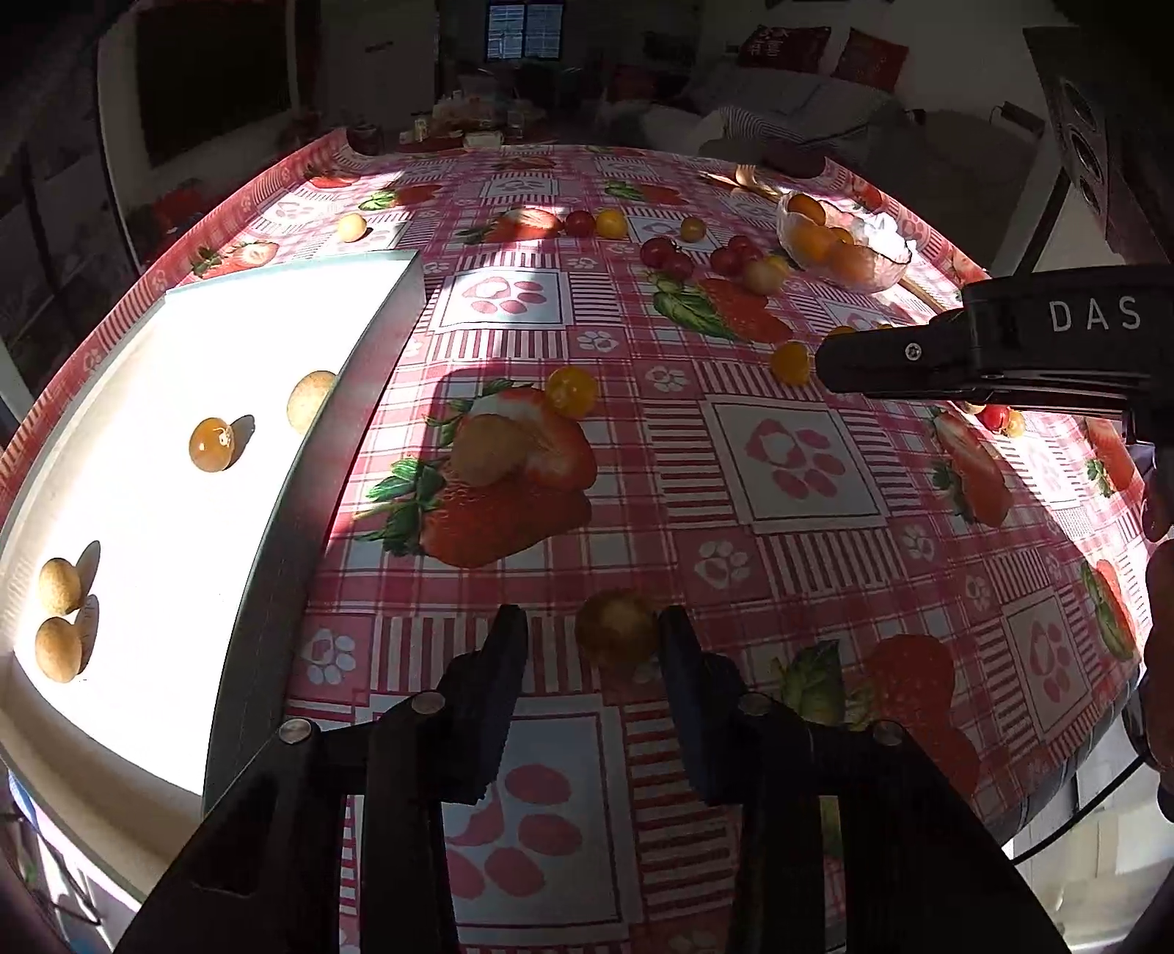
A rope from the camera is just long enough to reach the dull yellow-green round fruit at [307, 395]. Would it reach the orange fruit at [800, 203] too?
No

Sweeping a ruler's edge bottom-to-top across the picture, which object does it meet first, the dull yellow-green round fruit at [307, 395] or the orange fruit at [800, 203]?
The dull yellow-green round fruit

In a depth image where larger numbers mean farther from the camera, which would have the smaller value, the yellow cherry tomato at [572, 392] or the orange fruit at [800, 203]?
The yellow cherry tomato

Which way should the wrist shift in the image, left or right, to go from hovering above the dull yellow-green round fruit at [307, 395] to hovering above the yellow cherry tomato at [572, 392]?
Right

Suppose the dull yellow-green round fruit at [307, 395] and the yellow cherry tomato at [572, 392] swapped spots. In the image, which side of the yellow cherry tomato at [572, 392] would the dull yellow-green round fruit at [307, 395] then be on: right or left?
Right

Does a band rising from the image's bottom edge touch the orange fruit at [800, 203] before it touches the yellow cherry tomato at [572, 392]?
No

